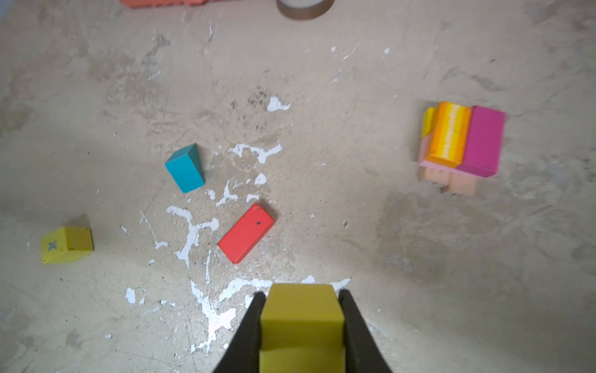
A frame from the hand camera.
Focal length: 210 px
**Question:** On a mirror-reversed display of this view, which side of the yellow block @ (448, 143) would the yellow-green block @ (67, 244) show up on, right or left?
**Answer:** right

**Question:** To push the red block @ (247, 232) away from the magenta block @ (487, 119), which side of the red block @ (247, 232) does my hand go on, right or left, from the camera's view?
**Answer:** right

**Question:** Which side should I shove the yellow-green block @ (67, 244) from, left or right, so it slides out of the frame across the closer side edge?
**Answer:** right

